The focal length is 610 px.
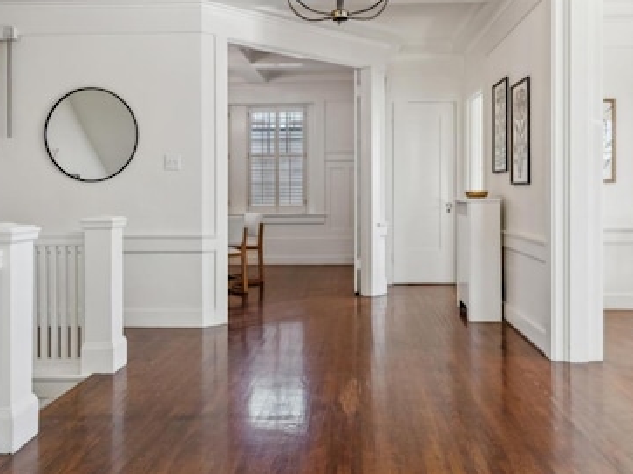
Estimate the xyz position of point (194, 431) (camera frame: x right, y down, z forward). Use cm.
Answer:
(-54, 86, 282)

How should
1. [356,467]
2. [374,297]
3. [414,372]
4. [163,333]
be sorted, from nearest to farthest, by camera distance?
[356,467] → [414,372] → [163,333] → [374,297]

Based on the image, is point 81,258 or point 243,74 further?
point 243,74

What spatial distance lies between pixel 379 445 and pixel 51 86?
387 cm

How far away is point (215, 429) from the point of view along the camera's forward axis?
283cm

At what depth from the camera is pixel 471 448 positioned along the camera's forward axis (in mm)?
2566

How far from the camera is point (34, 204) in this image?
16.2ft

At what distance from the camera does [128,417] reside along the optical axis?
9.89 ft

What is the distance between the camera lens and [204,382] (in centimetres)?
352

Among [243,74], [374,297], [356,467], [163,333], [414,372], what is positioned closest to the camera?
[356,467]

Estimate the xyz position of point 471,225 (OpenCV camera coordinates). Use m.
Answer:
(1.26, -0.10, 4.90)

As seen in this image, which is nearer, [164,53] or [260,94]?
[164,53]

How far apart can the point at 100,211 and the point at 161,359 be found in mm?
1526

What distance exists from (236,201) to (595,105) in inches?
227

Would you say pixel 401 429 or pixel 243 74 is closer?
pixel 401 429

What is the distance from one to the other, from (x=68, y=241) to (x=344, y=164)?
5.16 meters

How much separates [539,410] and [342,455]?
3.54ft

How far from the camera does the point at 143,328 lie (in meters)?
4.93

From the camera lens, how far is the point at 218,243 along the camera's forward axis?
16.4ft

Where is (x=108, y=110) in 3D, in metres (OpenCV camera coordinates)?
(-1.66, -1.02, 4.87)

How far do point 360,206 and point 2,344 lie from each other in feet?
13.3

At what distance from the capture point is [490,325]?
15.9ft

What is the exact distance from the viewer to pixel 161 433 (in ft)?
9.22
